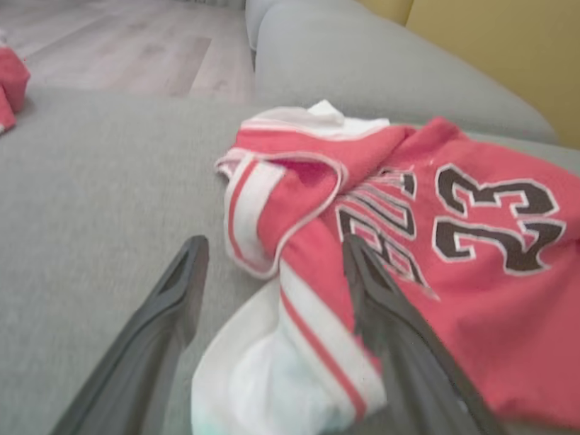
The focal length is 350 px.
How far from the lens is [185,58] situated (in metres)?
1.71

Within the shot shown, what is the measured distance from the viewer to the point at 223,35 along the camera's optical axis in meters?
2.19

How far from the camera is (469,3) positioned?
3.518 ft

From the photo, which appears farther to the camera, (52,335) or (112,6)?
(112,6)

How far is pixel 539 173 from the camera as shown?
261 millimetres

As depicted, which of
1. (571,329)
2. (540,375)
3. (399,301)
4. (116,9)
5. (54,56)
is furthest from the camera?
(116,9)

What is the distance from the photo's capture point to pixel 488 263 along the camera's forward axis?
20.5 centimetres

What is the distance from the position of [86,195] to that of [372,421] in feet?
0.66

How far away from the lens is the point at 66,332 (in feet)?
0.47

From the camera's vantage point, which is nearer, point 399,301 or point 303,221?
point 399,301

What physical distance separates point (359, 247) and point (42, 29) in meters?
2.33

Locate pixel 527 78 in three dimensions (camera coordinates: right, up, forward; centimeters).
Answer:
(55.8, 32.6, 82.2)

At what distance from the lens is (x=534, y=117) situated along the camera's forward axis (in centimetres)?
67.1

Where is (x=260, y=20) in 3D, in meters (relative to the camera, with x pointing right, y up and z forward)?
(-0.126, 0.863, 1.498)

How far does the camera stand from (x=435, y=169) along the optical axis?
257 mm

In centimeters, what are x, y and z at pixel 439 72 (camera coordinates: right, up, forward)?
(30.7, 29.8, 71.8)

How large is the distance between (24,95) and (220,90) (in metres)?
1.22

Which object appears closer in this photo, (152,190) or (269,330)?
(269,330)

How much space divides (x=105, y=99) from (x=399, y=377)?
1.214 feet

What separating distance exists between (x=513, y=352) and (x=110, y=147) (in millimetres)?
288

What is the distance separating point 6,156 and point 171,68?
150.6cm

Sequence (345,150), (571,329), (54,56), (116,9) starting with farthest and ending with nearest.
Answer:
(116,9) > (54,56) > (345,150) > (571,329)

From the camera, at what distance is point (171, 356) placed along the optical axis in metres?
0.07
